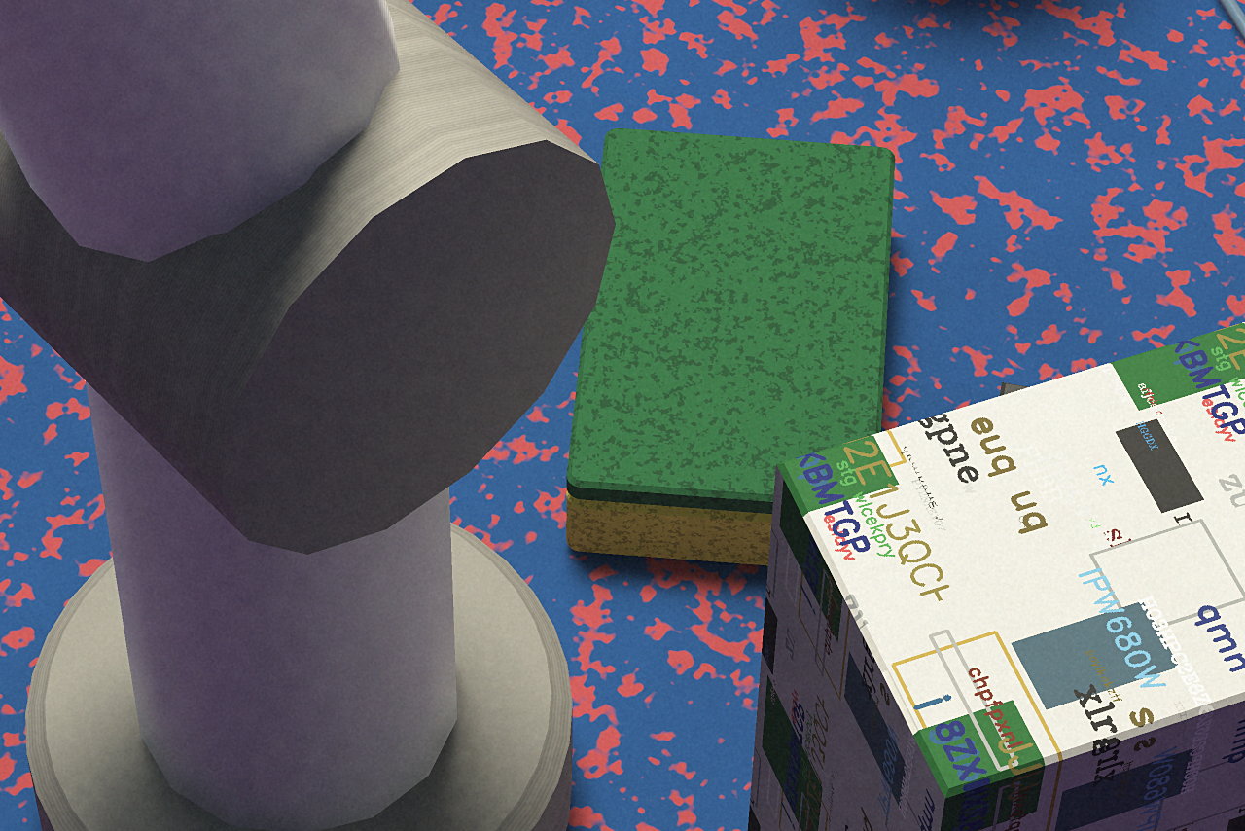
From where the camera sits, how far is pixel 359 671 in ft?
2.178

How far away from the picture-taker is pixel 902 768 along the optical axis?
0.524m

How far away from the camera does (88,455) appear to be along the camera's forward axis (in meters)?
0.794

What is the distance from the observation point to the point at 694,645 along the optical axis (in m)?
0.768

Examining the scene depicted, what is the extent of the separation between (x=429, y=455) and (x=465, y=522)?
0.588 feet

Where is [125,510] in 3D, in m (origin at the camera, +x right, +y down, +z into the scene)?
(-0.082, 0.016, 0.640)

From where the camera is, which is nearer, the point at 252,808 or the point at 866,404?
the point at 252,808

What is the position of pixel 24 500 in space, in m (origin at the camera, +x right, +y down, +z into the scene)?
(-0.121, 0.017, 0.787)

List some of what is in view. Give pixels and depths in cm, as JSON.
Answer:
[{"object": "sponge", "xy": [725, 337], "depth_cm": 78.3}]

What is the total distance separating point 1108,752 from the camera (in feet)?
1.693

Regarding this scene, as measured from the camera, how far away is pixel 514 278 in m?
0.590

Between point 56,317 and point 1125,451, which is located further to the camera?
point 56,317

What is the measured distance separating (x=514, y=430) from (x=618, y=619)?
5.1 centimetres

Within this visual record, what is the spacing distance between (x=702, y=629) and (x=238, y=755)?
0.403 ft

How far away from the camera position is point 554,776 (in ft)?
2.335

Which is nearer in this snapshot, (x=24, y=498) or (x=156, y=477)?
(x=156, y=477)

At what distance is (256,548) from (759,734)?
0.091 meters

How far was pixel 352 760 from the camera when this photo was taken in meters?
0.685
